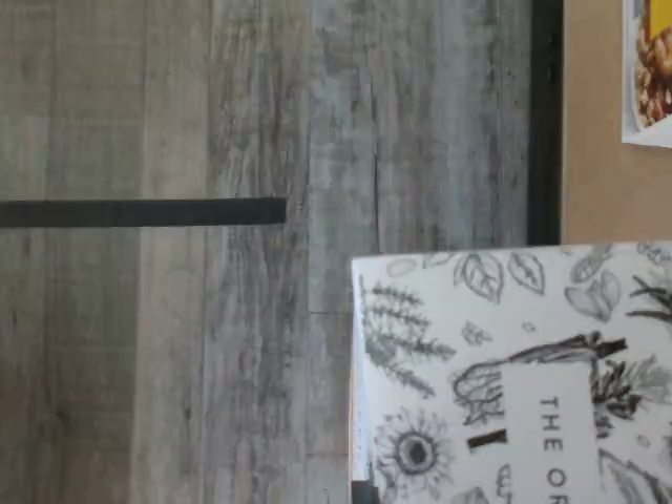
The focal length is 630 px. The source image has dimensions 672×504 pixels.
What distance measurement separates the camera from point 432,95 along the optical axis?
44.6 centimetres

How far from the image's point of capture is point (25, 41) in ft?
1.49

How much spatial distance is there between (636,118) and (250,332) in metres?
0.27

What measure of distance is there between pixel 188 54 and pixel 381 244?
0.19 metres

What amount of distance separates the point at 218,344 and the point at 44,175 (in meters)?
0.17

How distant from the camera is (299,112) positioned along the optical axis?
1.465 ft

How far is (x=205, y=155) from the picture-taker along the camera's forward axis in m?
0.45

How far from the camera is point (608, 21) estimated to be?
0.37 meters

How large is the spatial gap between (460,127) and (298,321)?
0.580 ft

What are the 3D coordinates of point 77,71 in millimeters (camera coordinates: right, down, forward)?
(-190, -136, 452)

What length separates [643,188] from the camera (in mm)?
364

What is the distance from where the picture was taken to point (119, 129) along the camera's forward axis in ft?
1.47

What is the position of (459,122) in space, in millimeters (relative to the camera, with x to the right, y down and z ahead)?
(80, -99, 445)

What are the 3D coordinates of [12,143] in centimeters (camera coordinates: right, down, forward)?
(-23.4, -8.5, 44.9)

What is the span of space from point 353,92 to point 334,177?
0.06 m

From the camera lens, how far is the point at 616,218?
1.193 ft

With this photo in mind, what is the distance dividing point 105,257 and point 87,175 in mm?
59

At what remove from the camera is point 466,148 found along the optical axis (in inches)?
17.46
